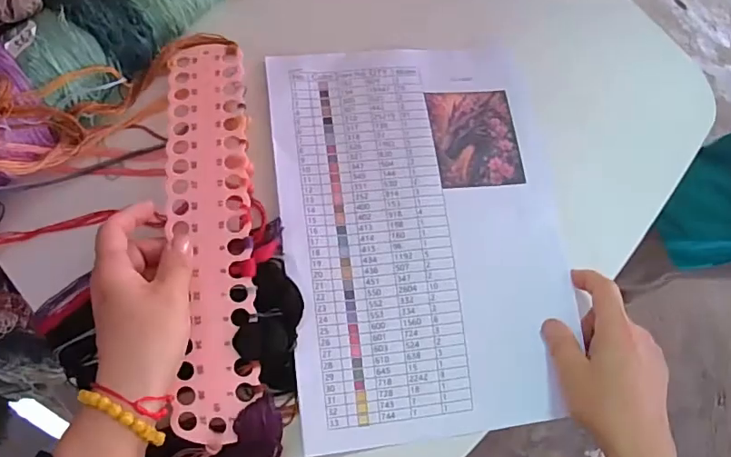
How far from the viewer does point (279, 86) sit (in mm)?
415

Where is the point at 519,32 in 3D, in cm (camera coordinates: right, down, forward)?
(13.8, -17.2, 45.8)

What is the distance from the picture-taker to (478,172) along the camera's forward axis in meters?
0.423

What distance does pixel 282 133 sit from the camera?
16.01 inches

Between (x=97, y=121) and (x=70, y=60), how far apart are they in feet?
0.195

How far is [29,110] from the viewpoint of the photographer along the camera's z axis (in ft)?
1.089

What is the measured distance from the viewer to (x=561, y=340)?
374 mm

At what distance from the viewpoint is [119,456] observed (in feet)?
0.873

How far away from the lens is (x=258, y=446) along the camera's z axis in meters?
0.311

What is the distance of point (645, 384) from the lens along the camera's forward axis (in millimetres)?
314

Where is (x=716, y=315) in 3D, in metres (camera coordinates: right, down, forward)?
(1.200, 0.262, 1.613)

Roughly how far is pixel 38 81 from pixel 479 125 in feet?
1.087

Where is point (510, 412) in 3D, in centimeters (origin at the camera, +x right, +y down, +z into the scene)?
(10.6, 12.9, 37.7)

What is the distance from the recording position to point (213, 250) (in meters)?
0.357

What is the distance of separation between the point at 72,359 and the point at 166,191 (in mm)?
139

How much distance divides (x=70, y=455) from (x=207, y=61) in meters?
0.303
